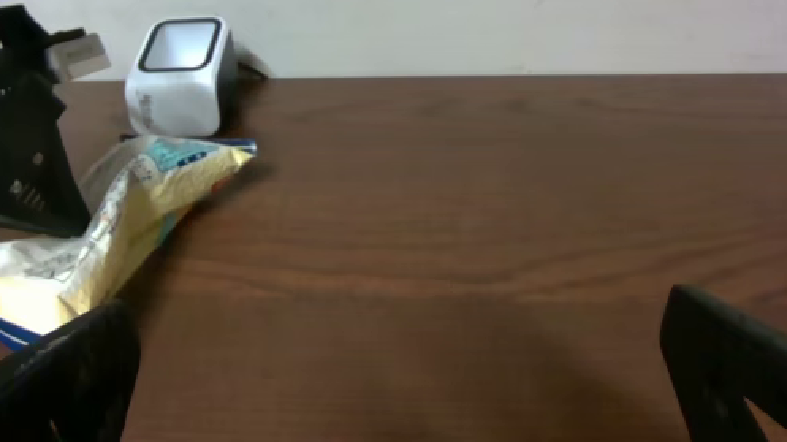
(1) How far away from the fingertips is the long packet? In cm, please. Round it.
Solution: 28 cm
